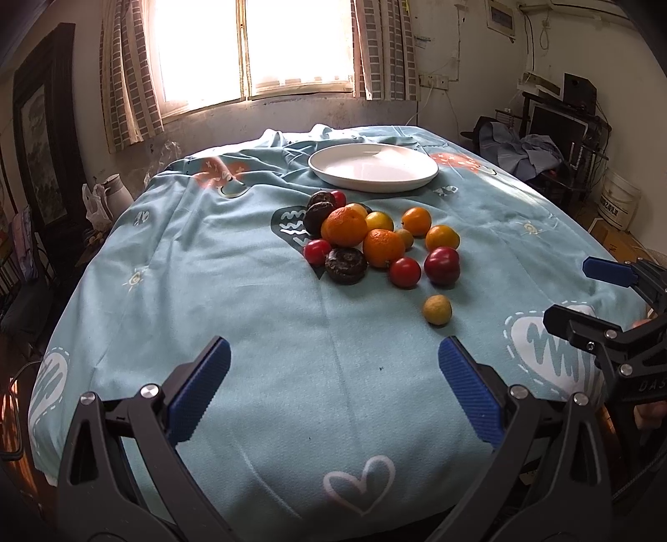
range pixel (181,164) to pixel (175,183) (centimeters): 15.6
pixel (285,324) vs pixel (492,120) nearer: pixel (285,324)
est. distance pixel (261,204) to pixel (285,324) (centimeters): 24.7
pixel (181,164) or pixel (261,204) nearer camera: pixel (261,204)
distance pixel (430,272) to pixel (492,120) (centimeters): 137.1
which nearer pixel (430,272) vs pixel (175,183): pixel (430,272)
pixel (307,93) depth (centimeters): 107.8
